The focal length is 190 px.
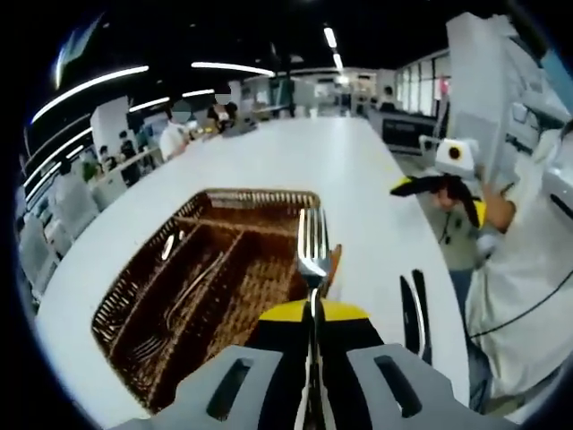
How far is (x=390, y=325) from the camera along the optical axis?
164mm

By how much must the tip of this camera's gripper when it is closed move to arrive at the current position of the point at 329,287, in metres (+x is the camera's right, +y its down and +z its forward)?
(0.033, 0.026, 0.087)

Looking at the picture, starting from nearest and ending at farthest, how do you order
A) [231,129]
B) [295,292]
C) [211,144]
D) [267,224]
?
[295,292] → [267,224] → [211,144] → [231,129]

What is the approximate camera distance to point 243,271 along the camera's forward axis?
0.759 ft

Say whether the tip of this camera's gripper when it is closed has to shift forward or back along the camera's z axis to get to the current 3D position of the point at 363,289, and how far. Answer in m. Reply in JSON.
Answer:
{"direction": "forward", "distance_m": 0.081}

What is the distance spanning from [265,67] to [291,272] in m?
4.78

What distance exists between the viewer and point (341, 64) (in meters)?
3.46

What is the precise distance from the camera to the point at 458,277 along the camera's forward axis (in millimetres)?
384

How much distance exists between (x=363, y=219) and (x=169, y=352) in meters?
0.32

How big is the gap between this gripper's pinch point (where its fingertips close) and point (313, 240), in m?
0.04

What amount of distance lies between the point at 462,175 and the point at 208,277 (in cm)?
42.9

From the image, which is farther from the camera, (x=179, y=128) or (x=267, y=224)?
(x=179, y=128)

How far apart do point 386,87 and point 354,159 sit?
326.5 centimetres

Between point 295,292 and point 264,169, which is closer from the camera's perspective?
point 295,292

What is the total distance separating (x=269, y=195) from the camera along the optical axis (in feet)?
1.03

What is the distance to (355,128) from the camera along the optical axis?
99.3 cm

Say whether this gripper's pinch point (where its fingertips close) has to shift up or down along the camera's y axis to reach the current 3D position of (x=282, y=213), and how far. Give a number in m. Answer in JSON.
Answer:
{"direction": "up", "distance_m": 0.063}

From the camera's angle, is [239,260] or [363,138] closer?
[239,260]

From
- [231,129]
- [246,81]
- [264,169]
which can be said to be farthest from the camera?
[246,81]

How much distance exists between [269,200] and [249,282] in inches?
5.89

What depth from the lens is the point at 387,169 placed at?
47.5 centimetres

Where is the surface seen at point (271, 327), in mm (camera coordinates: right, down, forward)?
(-14, 46, 73)

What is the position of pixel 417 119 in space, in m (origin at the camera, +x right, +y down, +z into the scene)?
(1.627, -1.451, 2.083)

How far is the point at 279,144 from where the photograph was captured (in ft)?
2.47

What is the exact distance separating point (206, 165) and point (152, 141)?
2.77m

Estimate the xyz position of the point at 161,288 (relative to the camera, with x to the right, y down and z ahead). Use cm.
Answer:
(-18.2, 8.5, 18.2)

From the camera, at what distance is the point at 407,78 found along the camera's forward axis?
328.5 centimetres
